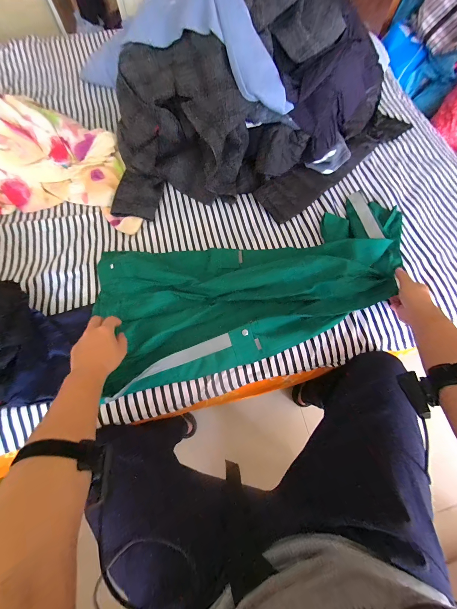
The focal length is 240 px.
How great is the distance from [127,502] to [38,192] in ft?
2.752

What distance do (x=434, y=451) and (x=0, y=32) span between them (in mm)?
2930

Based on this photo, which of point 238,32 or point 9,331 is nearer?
point 9,331

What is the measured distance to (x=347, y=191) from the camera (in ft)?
2.404

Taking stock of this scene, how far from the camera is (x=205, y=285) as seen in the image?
0.597 metres

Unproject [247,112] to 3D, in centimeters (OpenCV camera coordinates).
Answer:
(5.0, -51.4, 64.3)

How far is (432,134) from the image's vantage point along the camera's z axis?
806 mm

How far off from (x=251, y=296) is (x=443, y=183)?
2.335ft

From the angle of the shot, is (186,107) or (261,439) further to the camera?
(261,439)

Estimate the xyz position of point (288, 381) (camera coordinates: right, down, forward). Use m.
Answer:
(0.150, 0.191, 0.599)

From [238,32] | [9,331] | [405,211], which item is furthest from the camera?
[405,211]

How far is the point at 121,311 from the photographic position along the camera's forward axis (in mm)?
571

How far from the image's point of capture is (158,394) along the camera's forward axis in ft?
1.745

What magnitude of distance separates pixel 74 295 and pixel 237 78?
2.231 ft

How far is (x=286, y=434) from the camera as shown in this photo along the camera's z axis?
928mm

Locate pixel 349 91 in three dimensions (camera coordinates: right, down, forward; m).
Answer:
(0.333, -0.587, 0.662)

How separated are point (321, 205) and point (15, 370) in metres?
0.859

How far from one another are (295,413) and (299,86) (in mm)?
1047

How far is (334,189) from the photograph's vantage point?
73.6cm

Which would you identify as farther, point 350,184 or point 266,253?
point 350,184

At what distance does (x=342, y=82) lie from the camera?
63.6 centimetres

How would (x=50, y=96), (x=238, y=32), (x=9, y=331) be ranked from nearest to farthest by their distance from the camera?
(x=9, y=331)
(x=238, y=32)
(x=50, y=96)

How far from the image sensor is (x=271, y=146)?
2.248 feet
